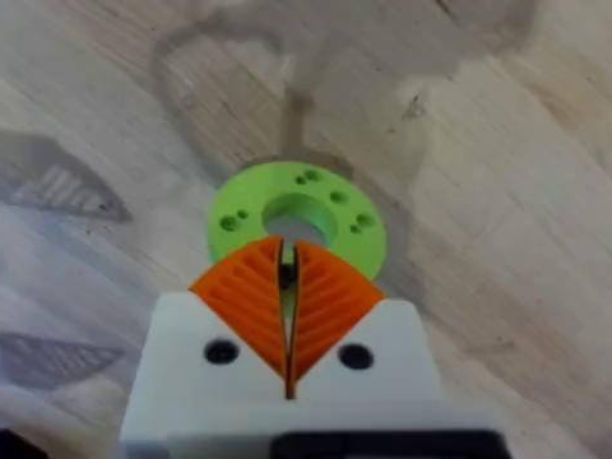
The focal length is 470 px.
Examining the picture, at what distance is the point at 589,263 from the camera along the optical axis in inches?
12.15

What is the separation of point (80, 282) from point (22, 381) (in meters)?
0.101

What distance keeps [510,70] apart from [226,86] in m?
0.153

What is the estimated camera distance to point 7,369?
32.2 cm

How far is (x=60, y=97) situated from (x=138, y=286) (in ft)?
0.408

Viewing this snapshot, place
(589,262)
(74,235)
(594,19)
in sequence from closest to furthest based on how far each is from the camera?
1. (594,19)
2. (74,235)
3. (589,262)

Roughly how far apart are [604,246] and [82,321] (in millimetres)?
342

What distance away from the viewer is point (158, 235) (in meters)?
0.286

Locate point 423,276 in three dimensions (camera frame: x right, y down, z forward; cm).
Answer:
(7.5, 3.0, 30.6)

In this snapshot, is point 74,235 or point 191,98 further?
point 74,235

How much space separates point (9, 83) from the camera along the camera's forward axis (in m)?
0.245

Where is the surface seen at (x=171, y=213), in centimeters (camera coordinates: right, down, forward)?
(-8.2, -1.0, 28.0)

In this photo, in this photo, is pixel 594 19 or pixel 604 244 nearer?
pixel 594 19

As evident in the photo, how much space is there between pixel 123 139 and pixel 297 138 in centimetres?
10.0

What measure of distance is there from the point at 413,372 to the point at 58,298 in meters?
0.256

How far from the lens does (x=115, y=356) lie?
32.1 centimetres

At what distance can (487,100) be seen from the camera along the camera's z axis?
0.862 feet

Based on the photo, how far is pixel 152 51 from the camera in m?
0.242

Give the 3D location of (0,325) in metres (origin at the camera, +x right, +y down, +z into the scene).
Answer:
(-0.209, 0.066, 0.307)

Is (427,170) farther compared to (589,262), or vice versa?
(589,262)

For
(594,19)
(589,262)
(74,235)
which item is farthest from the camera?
(589,262)

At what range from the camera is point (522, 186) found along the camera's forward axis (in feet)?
0.934

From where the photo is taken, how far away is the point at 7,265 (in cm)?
28.9
